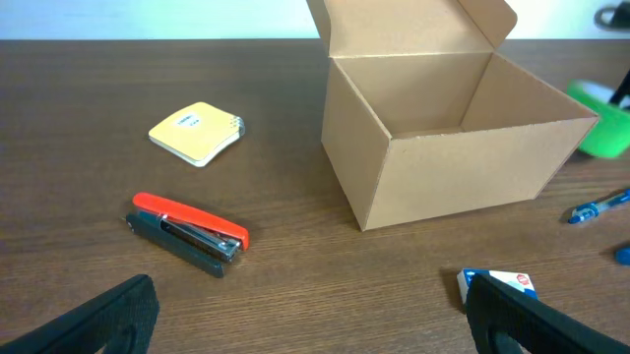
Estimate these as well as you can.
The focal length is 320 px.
### Euclidean distance, fingertips → the tape roll at 606,142?
a) 23.8 inches
b) 15.8 inches
b)

### Suppose you drive the end effector forward by 9 inches. Would you still come up short of the red stapler at 198,235?
a) Yes
b) No
b)

### Is the red stapler at 198,235 to the gripper's left or to its right?
a) right
b) left
b)

